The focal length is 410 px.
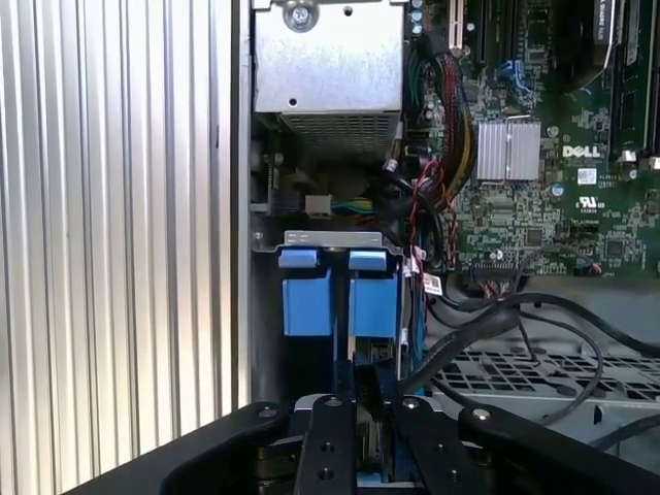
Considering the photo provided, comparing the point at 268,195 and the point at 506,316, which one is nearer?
the point at 268,195

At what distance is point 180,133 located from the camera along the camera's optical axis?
13.79 inches

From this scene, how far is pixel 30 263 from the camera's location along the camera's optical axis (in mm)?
369

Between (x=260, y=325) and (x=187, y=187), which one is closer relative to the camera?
(x=260, y=325)

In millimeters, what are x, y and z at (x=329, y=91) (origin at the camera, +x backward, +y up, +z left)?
(-171, 68, 0)

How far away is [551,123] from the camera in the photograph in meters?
0.30

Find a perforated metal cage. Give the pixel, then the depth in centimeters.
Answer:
[536,372], 27.4 centimeters

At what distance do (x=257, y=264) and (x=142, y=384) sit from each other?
0.25 metres

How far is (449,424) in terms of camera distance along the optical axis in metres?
0.09

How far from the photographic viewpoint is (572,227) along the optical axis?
299 mm

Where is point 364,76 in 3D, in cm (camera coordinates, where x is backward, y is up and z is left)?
(-16.9, 7.3, -1.5)

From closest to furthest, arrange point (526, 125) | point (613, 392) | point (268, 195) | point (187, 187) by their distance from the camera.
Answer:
point (268, 195) → point (613, 392) → point (526, 125) → point (187, 187)

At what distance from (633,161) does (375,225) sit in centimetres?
19.4

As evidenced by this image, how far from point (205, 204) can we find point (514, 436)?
1.032 feet

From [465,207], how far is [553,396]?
0.14m

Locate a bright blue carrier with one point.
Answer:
(310, 301)

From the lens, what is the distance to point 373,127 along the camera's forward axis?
196 millimetres

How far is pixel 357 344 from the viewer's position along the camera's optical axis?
193mm

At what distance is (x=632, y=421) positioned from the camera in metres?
0.22
